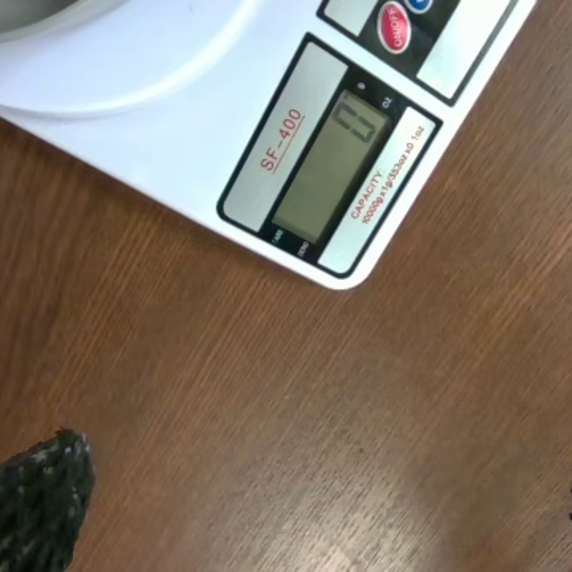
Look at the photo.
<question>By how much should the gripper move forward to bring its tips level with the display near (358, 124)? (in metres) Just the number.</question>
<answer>0.115</answer>
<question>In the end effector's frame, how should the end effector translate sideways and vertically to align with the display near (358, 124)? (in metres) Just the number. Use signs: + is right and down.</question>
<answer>(0.006, -0.044)</answer>
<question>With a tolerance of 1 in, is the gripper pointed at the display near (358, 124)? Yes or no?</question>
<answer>no</answer>
